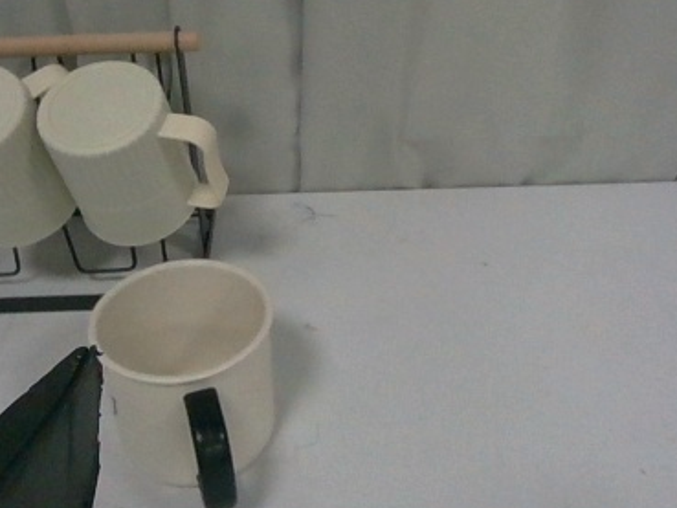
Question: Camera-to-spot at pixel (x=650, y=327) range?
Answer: 19.6 inches.

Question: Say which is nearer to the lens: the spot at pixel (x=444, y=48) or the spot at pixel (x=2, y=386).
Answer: The spot at pixel (x=2, y=386).

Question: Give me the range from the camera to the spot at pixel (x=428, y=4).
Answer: 20.1 inches.

